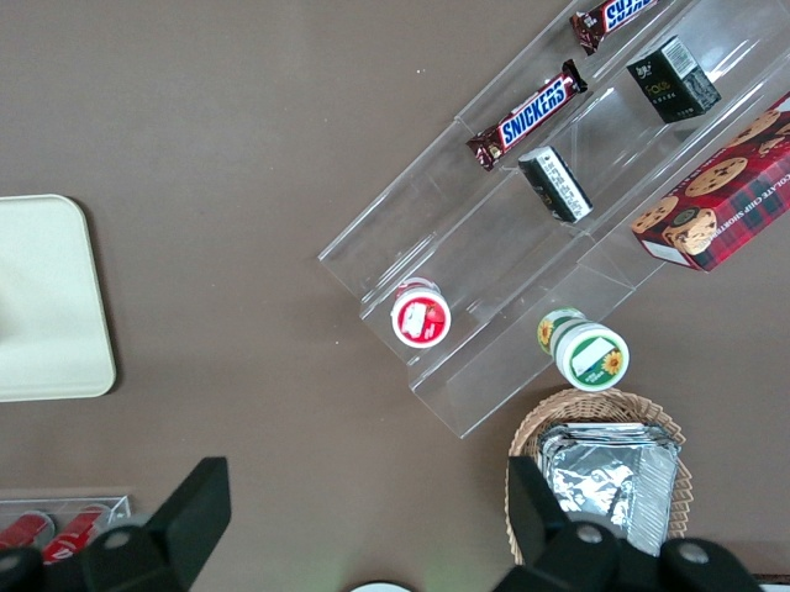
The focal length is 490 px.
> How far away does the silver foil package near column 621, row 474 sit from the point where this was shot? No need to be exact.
Looks like 59 centimetres.
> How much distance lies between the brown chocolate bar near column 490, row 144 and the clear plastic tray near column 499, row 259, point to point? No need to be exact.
approx 16 centimetres
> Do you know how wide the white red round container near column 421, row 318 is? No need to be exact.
About 5 centimetres across.
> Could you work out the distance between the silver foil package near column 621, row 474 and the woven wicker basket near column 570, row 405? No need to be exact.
About 9 centimetres, straight-line.
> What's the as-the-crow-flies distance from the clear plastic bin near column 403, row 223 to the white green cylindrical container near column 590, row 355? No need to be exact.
Roughly 29 centimetres.
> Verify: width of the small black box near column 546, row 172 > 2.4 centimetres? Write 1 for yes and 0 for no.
1
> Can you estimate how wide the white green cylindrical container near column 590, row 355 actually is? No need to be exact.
About 5 centimetres across.
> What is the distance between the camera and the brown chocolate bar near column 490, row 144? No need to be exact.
The brown chocolate bar near column 490, row 144 sits about 49 centimetres away.
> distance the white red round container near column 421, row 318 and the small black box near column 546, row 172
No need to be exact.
About 16 centimetres, straight-line.
